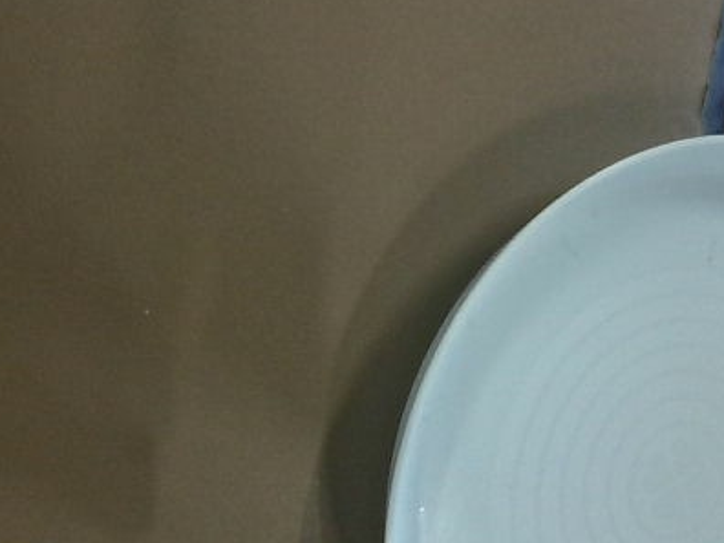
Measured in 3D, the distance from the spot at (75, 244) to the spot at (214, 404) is five centimetres.
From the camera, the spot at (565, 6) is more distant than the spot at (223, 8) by three centimetres.
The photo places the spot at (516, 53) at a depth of twenty-one centimetres.
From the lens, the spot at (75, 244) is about eighteen centimetres away.
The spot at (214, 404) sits nineteen centimetres from the camera.
